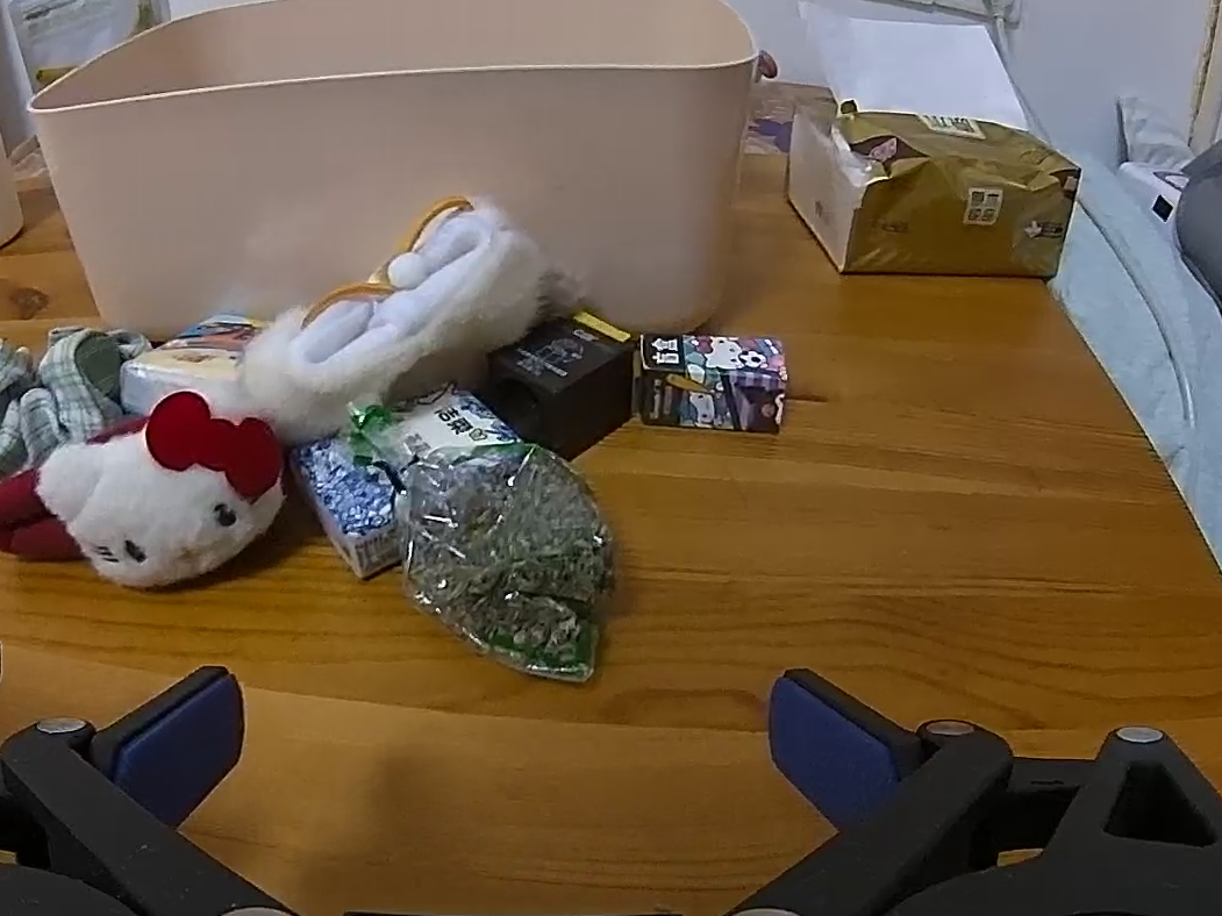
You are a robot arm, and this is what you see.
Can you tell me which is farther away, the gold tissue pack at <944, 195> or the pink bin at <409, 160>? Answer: The gold tissue pack is farther.
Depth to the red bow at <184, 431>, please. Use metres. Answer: Around 0.224 metres.
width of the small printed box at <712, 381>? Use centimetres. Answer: It's about 3.3 centimetres across.
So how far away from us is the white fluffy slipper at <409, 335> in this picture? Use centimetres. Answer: Roughly 25.4 centimetres.
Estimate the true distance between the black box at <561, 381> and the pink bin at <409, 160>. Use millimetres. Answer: They're about 92 millimetres apart.
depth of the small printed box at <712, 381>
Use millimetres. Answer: Estimated at 290 millimetres.
